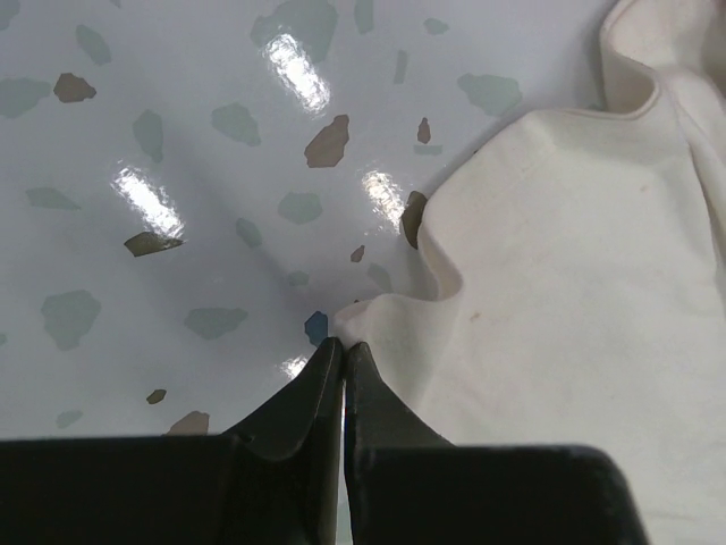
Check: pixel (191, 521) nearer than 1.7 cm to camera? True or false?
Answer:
False.
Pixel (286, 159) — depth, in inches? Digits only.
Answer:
5.9
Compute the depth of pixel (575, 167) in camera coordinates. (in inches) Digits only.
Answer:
6.6
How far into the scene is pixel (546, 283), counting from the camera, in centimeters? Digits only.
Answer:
17.9
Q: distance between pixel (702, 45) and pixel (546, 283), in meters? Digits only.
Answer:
0.105
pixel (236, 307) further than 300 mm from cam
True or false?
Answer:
False.
